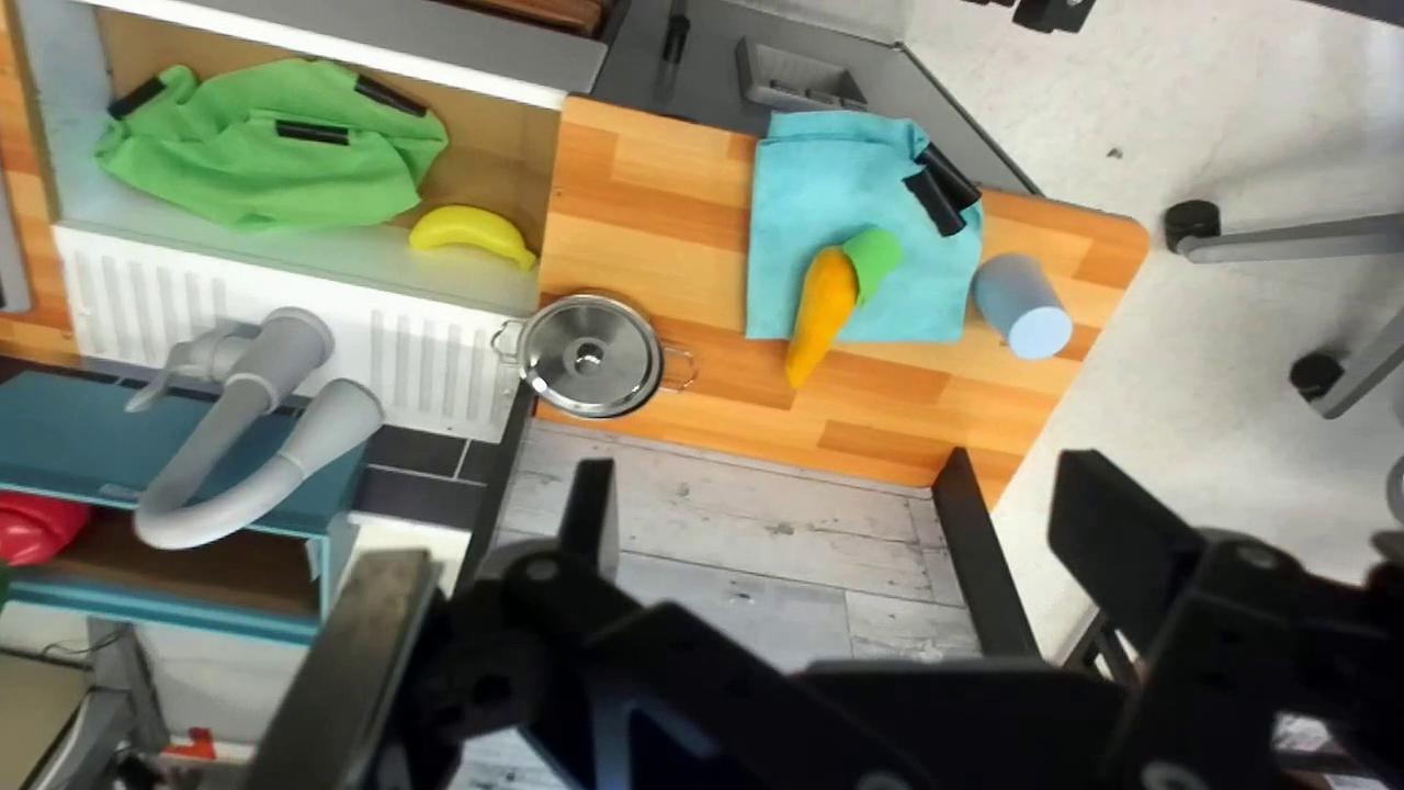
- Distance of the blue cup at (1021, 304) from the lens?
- 500 mm from the camera.
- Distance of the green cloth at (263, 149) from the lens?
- 596 mm from the camera.
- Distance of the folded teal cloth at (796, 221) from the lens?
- 518 mm from the camera.
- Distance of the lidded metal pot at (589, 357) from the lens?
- 555 mm from the camera.
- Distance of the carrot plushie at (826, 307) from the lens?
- 521 mm from the camera.
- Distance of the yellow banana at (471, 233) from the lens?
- 611 mm from the camera.
